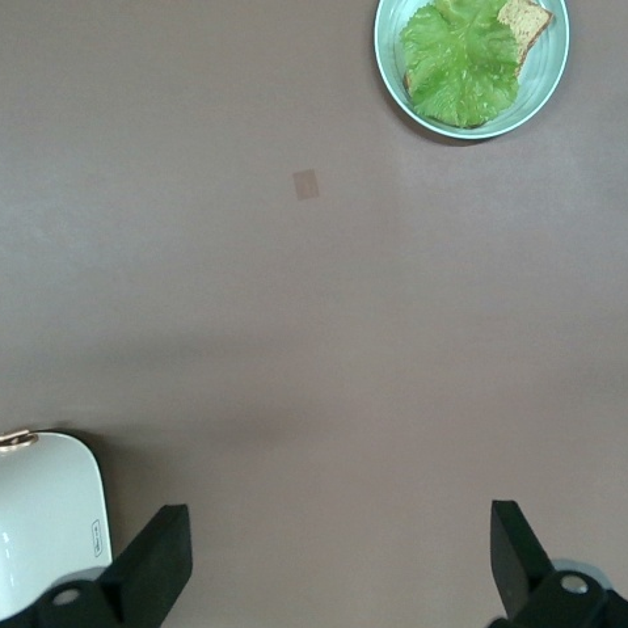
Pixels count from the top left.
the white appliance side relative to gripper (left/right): Left.
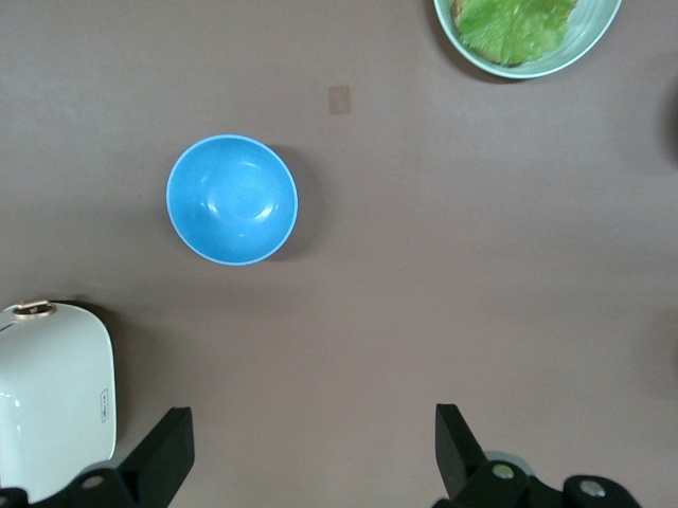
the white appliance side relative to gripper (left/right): Left.
